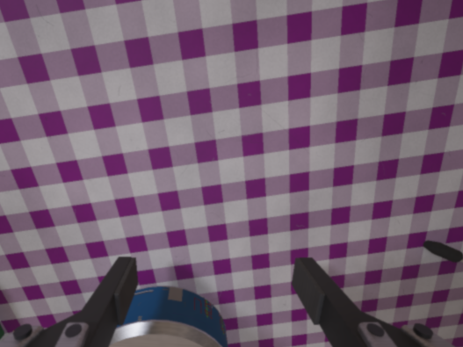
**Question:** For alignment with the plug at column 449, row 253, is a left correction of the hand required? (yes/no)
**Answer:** no

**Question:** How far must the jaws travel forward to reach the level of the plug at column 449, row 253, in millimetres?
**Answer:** 21

